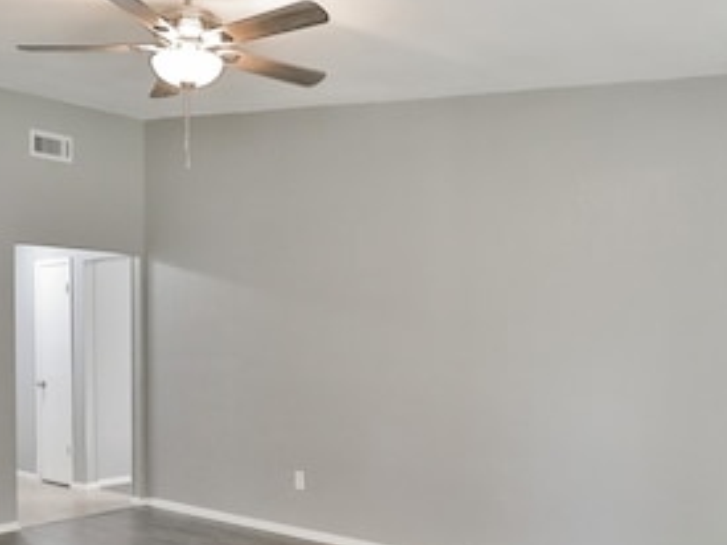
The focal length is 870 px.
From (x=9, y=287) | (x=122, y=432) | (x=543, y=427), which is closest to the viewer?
(x=543, y=427)

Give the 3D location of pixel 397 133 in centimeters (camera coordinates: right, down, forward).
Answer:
(20, -84, 534)

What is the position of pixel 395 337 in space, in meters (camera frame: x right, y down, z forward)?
(0.19, 0.40, 5.29)

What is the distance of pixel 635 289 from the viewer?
4.48m

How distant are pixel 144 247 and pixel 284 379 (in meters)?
1.63

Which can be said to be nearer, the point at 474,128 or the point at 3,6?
the point at 3,6

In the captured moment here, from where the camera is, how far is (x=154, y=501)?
6.40 m

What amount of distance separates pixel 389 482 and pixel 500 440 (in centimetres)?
81

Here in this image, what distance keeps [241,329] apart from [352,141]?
1.51 meters

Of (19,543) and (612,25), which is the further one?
(19,543)

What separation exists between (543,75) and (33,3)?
2.49 meters

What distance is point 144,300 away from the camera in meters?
6.50

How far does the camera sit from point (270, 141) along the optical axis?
5902 mm

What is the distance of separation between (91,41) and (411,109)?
1.90 metres

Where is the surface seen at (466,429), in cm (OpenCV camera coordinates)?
(59, 90, 499)

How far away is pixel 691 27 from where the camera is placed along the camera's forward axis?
146 inches

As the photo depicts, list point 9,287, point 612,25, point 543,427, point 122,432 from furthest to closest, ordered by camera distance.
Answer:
point 122,432 > point 9,287 > point 543,427 > point 612,25

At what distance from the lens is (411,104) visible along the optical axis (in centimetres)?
529

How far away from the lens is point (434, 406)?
5.11m

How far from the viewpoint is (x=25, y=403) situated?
769 centimetres

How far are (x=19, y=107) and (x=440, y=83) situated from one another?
2.80 metres

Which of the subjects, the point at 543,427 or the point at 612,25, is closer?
the point at 612,25

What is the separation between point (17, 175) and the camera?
569cm
